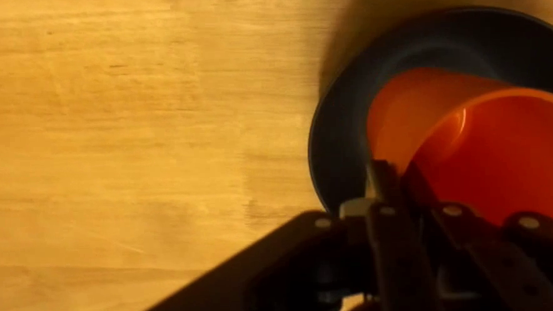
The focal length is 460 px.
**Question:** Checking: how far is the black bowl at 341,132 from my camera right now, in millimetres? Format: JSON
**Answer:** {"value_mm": 295}

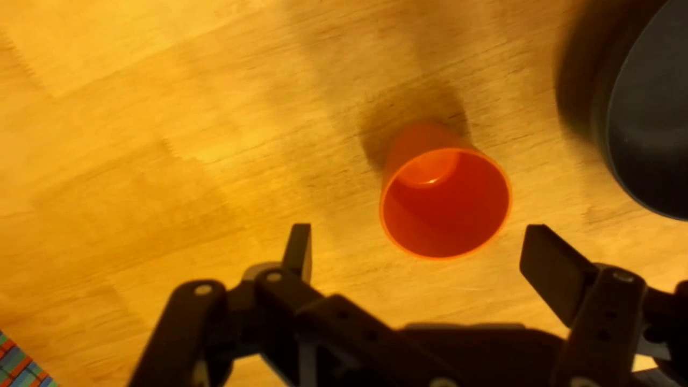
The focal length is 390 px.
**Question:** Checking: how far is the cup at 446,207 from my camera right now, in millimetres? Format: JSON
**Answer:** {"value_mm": 288}

